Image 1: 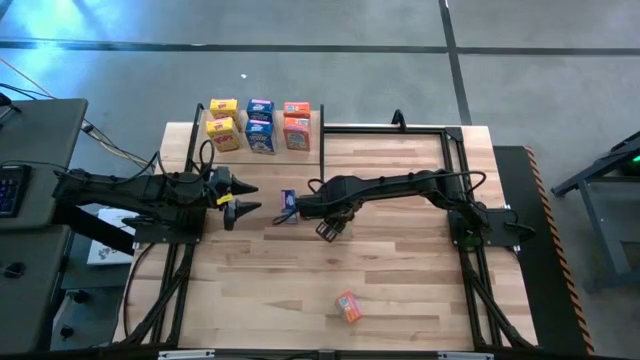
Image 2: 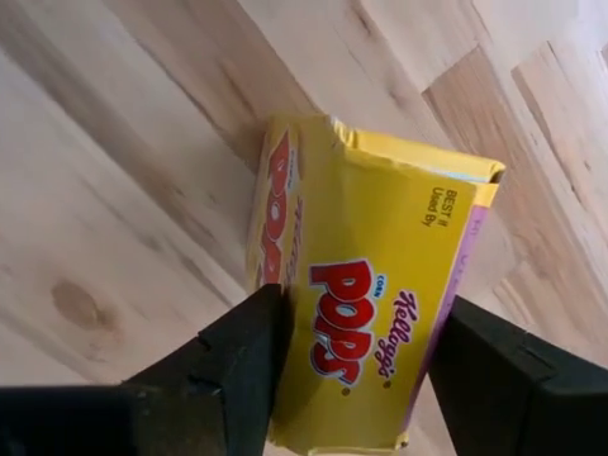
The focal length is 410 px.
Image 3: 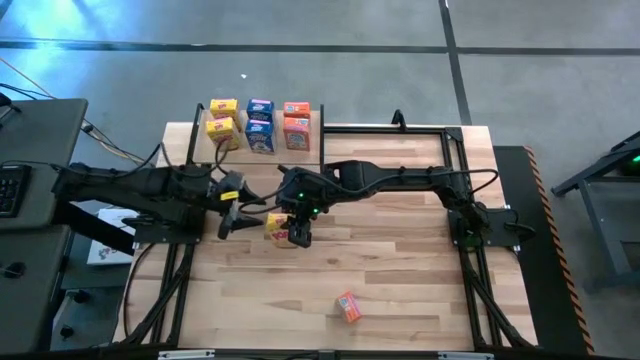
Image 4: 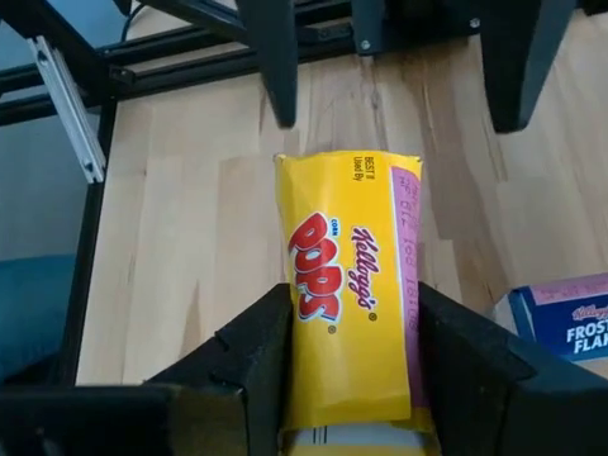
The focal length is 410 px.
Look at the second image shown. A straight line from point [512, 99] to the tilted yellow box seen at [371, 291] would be 18.0 cm long.
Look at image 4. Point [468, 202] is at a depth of 35.8 cm.
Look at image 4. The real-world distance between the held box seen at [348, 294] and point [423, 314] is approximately 1.8 cm.
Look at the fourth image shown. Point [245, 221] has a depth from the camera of 40.8 cm.
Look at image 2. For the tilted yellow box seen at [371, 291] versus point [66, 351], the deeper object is point [66, 351].
